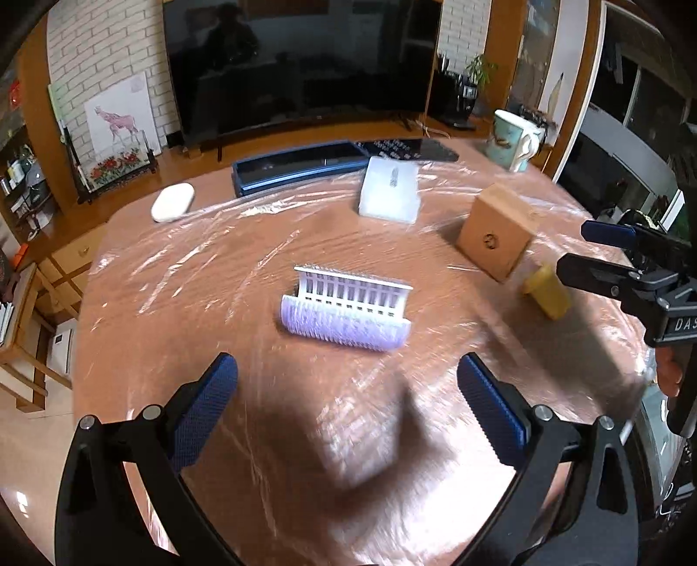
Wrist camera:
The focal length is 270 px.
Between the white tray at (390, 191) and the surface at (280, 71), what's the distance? About 102.8 centimeters, straight-line.
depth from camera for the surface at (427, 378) It's 15.3 centimeters away.
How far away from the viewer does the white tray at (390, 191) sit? That's 22.9 centimeters.
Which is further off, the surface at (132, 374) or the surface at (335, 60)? The surface at (335, 60) is further away.
